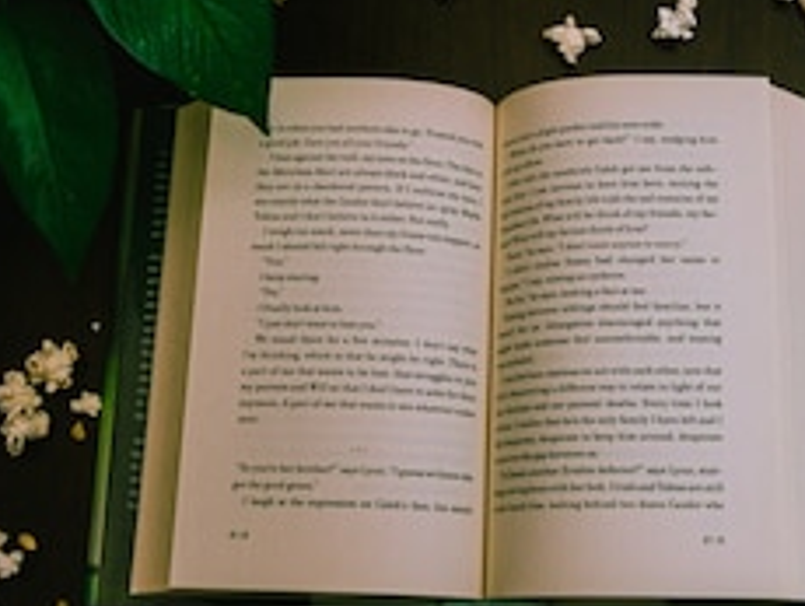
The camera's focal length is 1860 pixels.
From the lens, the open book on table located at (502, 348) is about 70.1 cm away.
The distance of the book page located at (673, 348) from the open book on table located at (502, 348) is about 6.5 cm.
